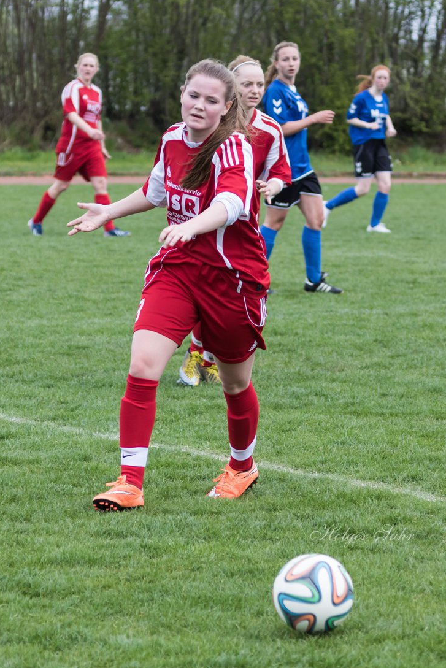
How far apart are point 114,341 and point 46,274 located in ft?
17.5

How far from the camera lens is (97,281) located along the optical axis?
18162 mm

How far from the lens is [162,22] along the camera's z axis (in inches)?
2039

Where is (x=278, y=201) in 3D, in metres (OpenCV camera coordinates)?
(0.46, -1.10, 16.42)

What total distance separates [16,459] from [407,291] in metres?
9.15

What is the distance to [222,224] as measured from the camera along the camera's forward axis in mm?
6938

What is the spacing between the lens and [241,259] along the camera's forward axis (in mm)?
7496

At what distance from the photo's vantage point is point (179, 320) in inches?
295

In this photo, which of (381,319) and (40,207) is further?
(40,207)

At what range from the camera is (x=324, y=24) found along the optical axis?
176ft

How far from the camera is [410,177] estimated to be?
47.3 metres

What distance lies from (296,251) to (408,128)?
3481 cm

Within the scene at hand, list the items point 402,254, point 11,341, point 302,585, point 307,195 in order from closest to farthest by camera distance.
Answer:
point 302,585 < point 11,341 < point 307,195 < point 402,254

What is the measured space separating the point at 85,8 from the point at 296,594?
45471 mm

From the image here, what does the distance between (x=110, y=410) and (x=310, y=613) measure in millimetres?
5067

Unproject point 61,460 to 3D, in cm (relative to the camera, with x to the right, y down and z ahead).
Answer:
(-72, 56, 873)

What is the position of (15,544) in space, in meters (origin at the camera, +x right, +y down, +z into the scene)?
(-0.72, 0.73, 6.82)

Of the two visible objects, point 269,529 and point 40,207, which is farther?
point 40,207

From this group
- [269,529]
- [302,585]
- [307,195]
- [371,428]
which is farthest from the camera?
[307,195]

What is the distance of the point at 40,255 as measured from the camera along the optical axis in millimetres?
20899

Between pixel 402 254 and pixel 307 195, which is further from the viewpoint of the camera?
pixel 402 254

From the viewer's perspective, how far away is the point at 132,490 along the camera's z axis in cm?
753

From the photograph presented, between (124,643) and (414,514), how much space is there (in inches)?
90.8
